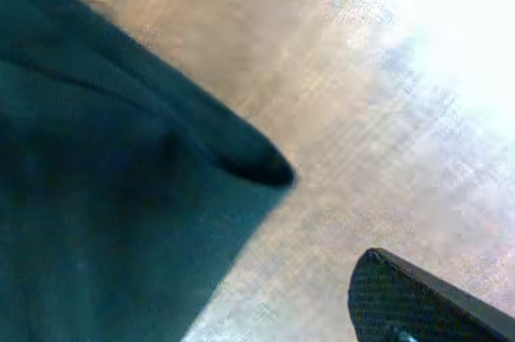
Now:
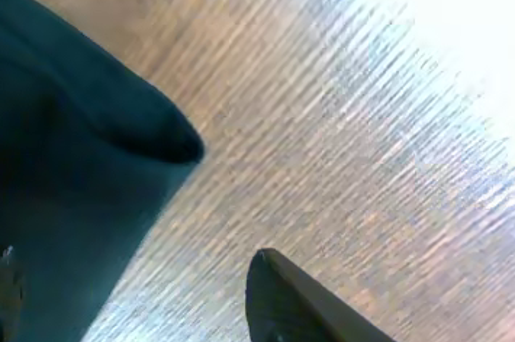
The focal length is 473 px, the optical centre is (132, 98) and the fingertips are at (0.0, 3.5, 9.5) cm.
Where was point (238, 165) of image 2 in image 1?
[322, 190]
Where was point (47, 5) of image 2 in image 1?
[170, 62]
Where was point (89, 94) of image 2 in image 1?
[202, 130]
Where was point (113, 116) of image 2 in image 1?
[222, 147]
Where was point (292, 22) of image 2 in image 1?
[370, 76]
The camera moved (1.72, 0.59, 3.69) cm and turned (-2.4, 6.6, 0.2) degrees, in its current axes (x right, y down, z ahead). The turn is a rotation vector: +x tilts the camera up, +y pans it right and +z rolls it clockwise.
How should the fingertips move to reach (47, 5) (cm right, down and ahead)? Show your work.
Same point in image 1: (170, 62)
Lens distortion: small
With the camera's turn undone = (170, 62) rotated by (2.4, -6.6, -0.2) degrees = (115, 42)
Parallax in x = 115 - 47 = 68 px
Pixels from centre = 115 - 132 = -17 px
Depth = (focal length * move right - pixels from centre * move ahead) / parallax = (473 * 1.72 - (-17) * 3.69) / 68 = (813.56 - (-62.73)) / 68 = 876.29 / 68 = 12.9 cm
Right of the camera = (x - centre x) * depth / focal length = (47 - 132) * 12.9 / 473 = -2.3 cm
Down from the camera = (y - centre y) * depth / focal length = (5 - 98) * 12.9 / 473 = -2.5 cm
From the fingertips = (right, down, depth) - fingertips = (-2.3, -2.5, 12.9) - (0.0, 3.5, 9.5) = (-2.3, -6.0, 3.4) cm
Between the fingers? no
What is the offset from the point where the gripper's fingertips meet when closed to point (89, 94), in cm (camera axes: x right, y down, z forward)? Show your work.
Same point in image 1: (202, 130)
Lens distortion: small
With the camera's turn undone = (202, 130) rotated by (2.4, -6.6, -0.2) degrees = (147, 110)
Parallax in x = 147 - 89 = 58 px
Pixels from centre = 147 - 132 = 15 px
Depth = (focal length * move right - pixels from centre * move ahead) / parallax = (473 * 1.72 - 15 * 3.69) / 58 = (813.56 - 55.35) / 58 = 758.21 / 58 = 13.1 cm
Right of the camera = (x - centre x) * depth / focal length = (89 - 132) * 13.1 / 473 = -1.2 cm
Down from the camera = (y - centre y) * depth / focal length = (94 - 98) * 13.1 / 473 = -0.1 cm
From the fingertips = (right, down, depth) - fingertips = (-1.2, -0.1, 13.1) - (0.0, 3.5, 9.5) = (-1.2, -3.6, 3.6) cm
Between the fingers? no
